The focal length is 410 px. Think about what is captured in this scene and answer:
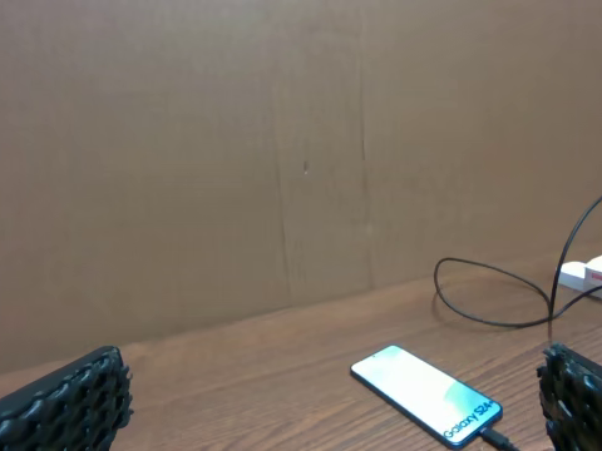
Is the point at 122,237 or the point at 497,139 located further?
the point at 497,139

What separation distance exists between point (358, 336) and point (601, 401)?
50.7cm

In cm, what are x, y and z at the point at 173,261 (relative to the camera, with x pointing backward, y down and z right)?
(-61.6, 5.3, -18.8)

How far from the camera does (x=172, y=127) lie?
573 millimetres

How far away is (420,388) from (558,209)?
0.572 meters

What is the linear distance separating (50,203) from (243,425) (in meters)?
0.388

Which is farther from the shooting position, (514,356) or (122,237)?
(122,237)

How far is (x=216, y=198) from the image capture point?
2.002 ft

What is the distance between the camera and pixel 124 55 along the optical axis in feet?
1.767

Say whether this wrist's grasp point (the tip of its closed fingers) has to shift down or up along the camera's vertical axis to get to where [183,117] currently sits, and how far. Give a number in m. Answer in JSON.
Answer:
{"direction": "up", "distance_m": 0.184}

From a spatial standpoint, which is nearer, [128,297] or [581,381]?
[581,381]

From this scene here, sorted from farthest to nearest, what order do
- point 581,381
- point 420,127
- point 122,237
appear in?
1. point 420,127
2. point 122,237
3. point 581,381

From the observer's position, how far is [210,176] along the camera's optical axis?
601 millimetres

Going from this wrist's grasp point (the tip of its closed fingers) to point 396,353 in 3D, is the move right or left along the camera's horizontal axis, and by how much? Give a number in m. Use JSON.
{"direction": "right", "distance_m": 0.114}

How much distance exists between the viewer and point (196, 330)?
63.4 centimetres

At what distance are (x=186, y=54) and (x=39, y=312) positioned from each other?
1.354ft

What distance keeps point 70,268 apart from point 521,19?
0.815 m

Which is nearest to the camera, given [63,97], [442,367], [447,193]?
[442,367]

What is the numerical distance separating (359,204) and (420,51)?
262mm

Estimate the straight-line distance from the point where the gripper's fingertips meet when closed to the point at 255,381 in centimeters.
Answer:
42.8

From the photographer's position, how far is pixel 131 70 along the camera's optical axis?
54.5cm

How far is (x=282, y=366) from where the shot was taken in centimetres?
51.2

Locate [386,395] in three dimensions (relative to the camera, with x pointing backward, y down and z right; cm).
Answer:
(-42.6, 18.0, 9.1)

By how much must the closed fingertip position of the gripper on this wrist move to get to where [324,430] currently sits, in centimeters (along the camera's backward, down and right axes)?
(-30.3, 16.8, 1.9)

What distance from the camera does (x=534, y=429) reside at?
0.364m

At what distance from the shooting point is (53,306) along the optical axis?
0.589 metres

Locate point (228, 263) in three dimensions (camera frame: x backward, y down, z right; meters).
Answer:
(-0.638, 0.059, -0.110)
